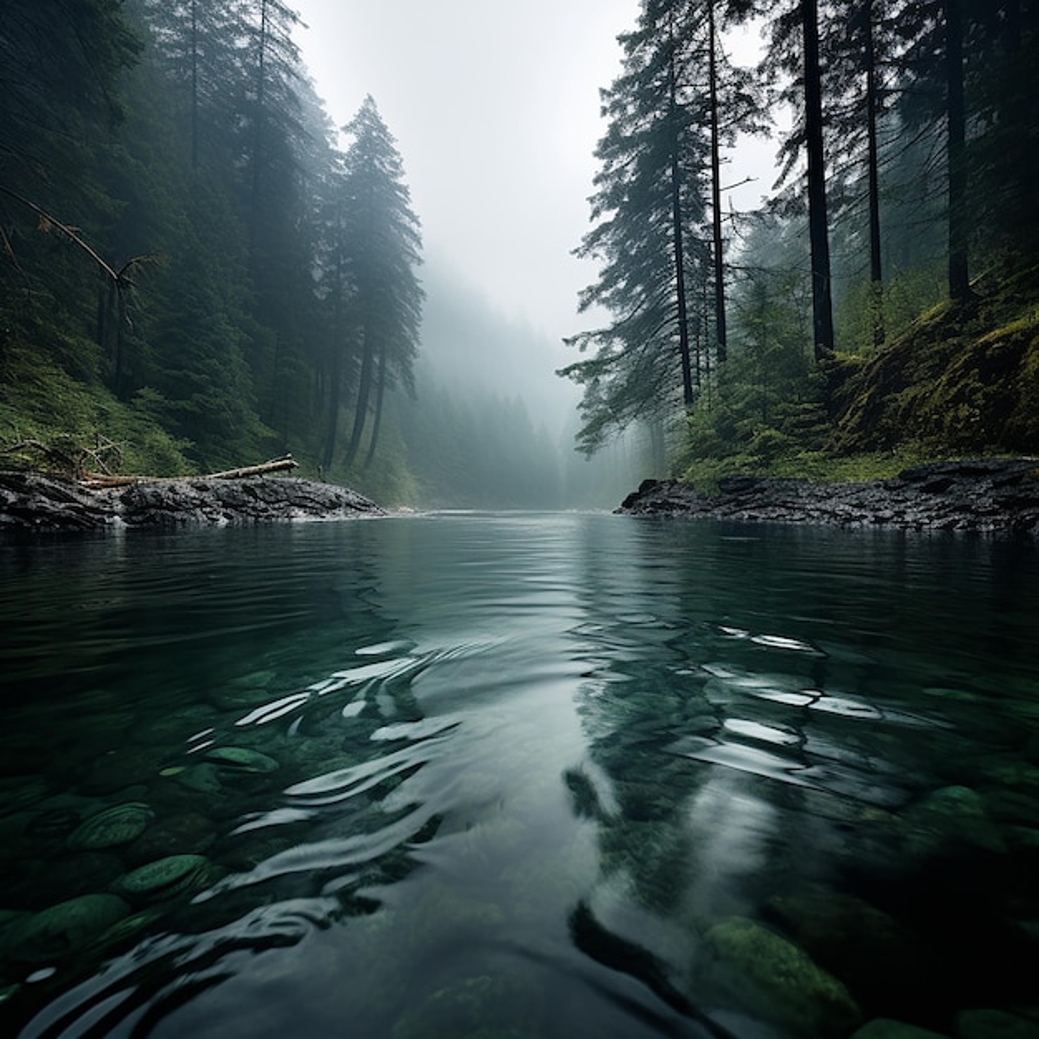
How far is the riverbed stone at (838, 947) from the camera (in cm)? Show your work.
Edge pixels: (793, 888), (918, 995)
True size ≈ 23.5 cm
Size in pixels = sqrt((918 - 793)^2 + (995 - 888)^2) = 165 px
Focal length ≈ 520 px
Distance = focal length * true size / size in pixels = 520 * 23.5 / 165 = 74.1 cm
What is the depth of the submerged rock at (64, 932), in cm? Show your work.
Edge pixels: (0, 955), (127, 904)
True size ≈ 21.5 cm
Size in pixels = sqrt((127 - 0)^2 + (955 - 904)^2) = 137 px
Distance = focal length * true size / size in pixels = 520 * 21.5 / 137 = 81.6 cm
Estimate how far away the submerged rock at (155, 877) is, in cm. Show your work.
Edge pixels: (117, 891), (207, 859)
True size ≈ 17.2 cm
Size in pixels = sqrt((207 - 117)^2 + (891 - 859)^2) = 96 px
Distance = focal length * true size / size in pixels = 520 * 17.2 / 96 = 93.2 cm
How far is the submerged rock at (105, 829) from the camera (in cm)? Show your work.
Edge pixels: (67, 839), (154, 815)
True size ≈ 18.8 cm
Size in pixels = sqrt((154 - 67)^2 + (839 - 815)^2) = 90 px
Distance = focal length * true size / size in pixels = 520 * 18.8 / 90 = 108.6 cm
